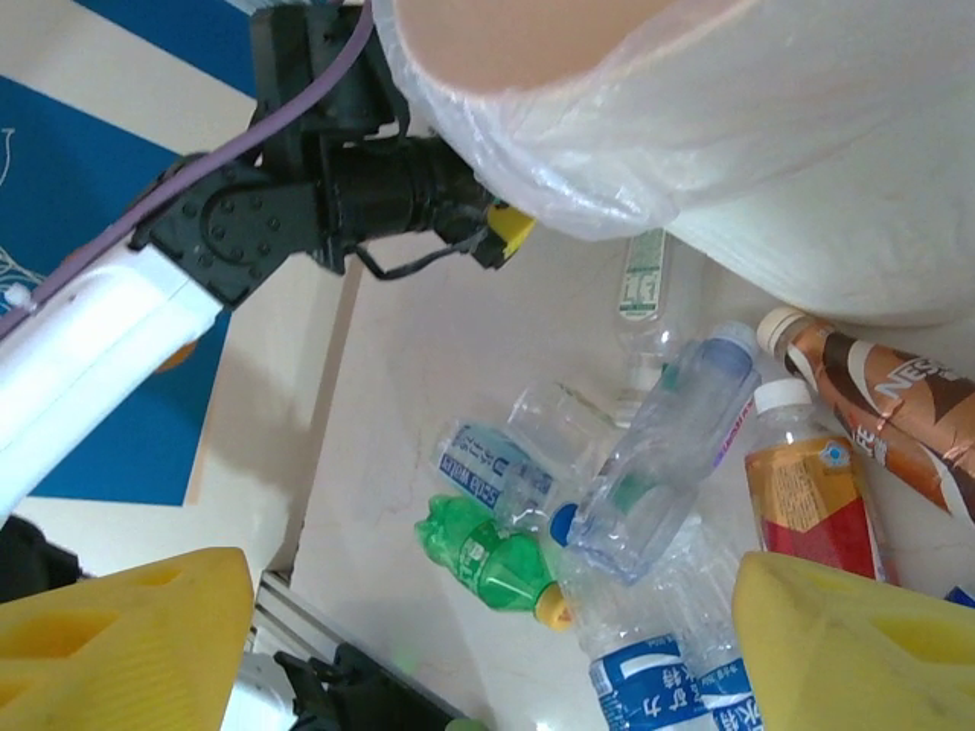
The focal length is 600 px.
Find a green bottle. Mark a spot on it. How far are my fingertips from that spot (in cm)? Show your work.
Where the fingertips would meet: at (493, 579), depth ~ 9.4 cm
Green bottle: at (503, 567), depth ~ 45.4 cm
Ahead = object depth - fingertip depth = 45.4 - 9.4 = 36.0 cm
Right of the fingertips ~ 1.3 cm
Down from the fingertips ~ 12.0 cm
Distance = sqrt(ahead**2 + right**2 + down**2) = sqrt(36.0**2 + 1.3**2 + 12.0**2) = 38.0 cm
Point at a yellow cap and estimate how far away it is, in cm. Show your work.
Position in the image: (553, 616)
Opposite edges: (543, 591), (559, 629)
Size in pixels = sqrt((559 - 543)**2 + (629 - 591)**2) = 41 px
Real size ~ 2.8 cm
Distance from the camera = focal length * real size / size in pixels = 600 * 2.8 / 41 = 41.0 cm
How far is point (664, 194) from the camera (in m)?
0.191
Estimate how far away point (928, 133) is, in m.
0.167
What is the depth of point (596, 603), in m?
0.399
